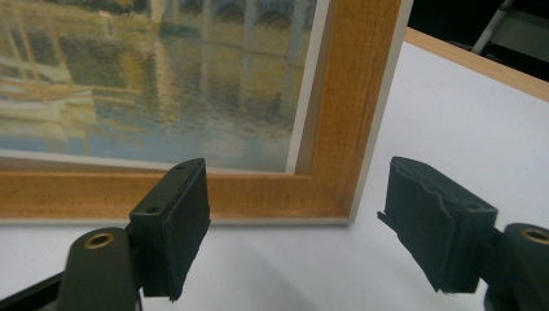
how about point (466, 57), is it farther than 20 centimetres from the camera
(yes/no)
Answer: yes
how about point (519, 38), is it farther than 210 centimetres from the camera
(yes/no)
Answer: no
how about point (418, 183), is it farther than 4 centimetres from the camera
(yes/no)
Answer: yes
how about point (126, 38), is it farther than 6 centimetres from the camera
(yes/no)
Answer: yes
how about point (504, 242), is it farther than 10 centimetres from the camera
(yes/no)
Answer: no
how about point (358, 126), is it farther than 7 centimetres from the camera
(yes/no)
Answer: yes
